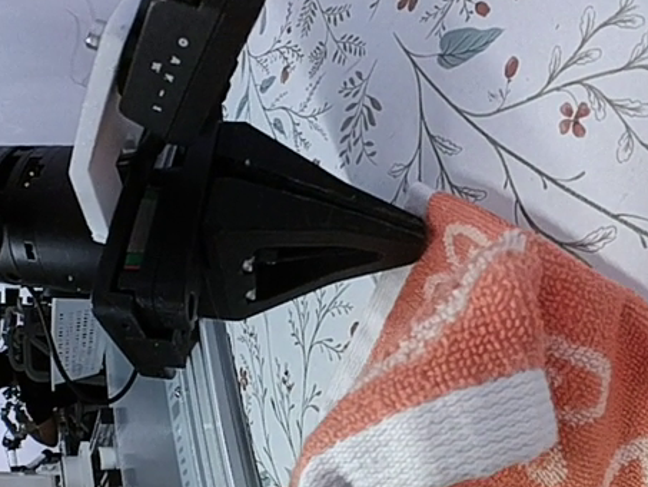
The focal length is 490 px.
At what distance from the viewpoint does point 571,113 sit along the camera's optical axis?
135mm

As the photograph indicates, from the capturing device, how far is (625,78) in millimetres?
119

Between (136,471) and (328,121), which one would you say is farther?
(136,471)

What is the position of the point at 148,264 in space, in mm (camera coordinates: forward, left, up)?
(130, 49, -6)

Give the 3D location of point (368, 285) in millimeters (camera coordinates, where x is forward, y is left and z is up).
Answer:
(213, -19, -18)

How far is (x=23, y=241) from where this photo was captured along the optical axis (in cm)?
14.9

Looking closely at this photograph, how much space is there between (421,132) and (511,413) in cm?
13.7

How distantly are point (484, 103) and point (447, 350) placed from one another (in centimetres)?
11.4

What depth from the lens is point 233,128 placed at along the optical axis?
160mm

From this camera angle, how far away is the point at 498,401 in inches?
3.16

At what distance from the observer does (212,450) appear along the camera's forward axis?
0.36m

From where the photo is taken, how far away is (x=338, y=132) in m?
0.24

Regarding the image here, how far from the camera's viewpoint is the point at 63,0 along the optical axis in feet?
1.35

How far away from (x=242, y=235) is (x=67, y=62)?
0.47 meters

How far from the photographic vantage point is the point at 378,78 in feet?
0.72

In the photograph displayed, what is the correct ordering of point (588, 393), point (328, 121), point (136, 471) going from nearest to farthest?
point (588, 393) → point (328, 121) → point (136, 471)

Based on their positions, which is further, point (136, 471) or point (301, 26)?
point (136, 471)

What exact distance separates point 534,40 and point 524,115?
0.089 feet

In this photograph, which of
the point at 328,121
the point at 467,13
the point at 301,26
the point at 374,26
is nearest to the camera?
the point at 467,13

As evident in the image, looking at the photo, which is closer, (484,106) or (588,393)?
(588,393)

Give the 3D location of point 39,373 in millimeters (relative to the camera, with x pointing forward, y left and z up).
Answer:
(2151, 1461, -660)

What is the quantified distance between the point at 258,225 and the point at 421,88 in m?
0.10

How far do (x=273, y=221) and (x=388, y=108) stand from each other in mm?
94
